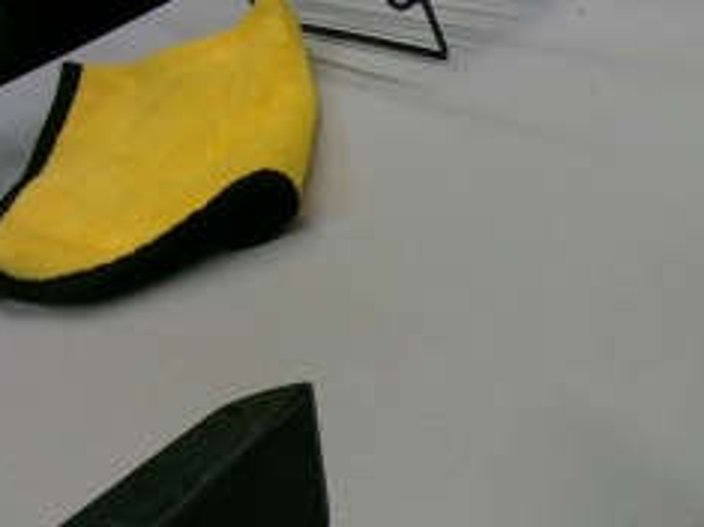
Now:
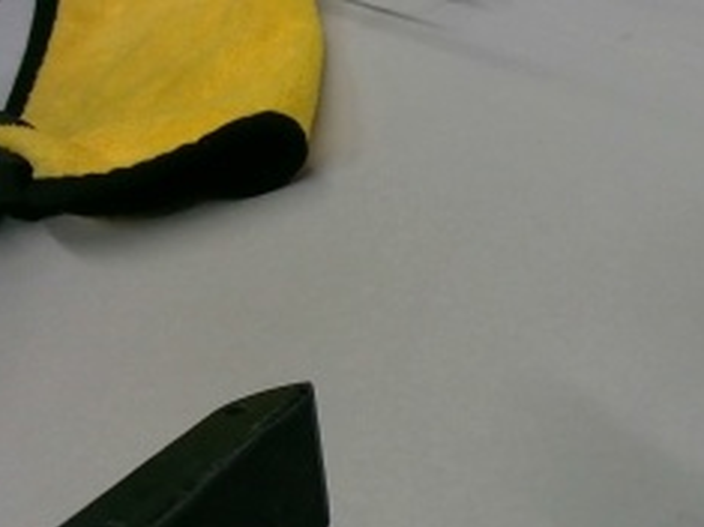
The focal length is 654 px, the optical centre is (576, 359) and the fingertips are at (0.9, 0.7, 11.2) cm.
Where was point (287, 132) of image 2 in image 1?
[280, 187]
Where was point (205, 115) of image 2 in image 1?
[208, 177]
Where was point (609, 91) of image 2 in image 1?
[582, 142]
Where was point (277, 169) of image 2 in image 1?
[274, 221]
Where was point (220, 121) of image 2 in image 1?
[222, 183]
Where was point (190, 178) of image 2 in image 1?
[198, 238]
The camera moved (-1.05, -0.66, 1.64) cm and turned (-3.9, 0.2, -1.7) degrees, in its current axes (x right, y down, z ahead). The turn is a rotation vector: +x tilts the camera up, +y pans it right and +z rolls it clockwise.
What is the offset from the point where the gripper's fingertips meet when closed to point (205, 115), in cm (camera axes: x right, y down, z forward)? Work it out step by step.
In image 1: (208, 177)
Lens distortion: small
Corrected for the turn = (208, 177) rotated by (3.9, -0.2, 1.7) degrees = (203, 116)
Shift in x = 203 - 205 = -2 px, too small to triangulate
Depth ≈ 26.4 cm
Right of the camera ≈ -15.2 cm
Down from the camera ≈ -10.0 cm
From the fingertips = (right, down, depth) - fingertips = (-15.2, -10.0, 26.4) - (0.9, 0.7, 11.2) = (-16.1, -10.7, 15.2) cm
Between the fingers? no
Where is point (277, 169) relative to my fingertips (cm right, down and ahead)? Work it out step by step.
In image 1: (274, 221)
Lens distortion: small
Corrected for the turn = (274, 221) rotated by (3.9, -0.2, 1.7) degrees = (271, 164)
Shift in x = 271 - 277 = -6 px, too small to triangulate
Depth ≈ 24.9 cm
Right of the camera = (x - centre x) * depth / focal length = (277 - 576) * 24.9 / 654 = -11.4 cm
Down from the camera = (y - centre y) * depth / focal length = (169 - 359) * 24.9 / 654 = -7.2 cm
From the fingertips = (right, down, depth) - fingertips = (-11.4, -7.2, 24.9) - (0.9, 0.7, 11.2) = (-12.3, -7.9, 13.7) cm
Between the fingers? no
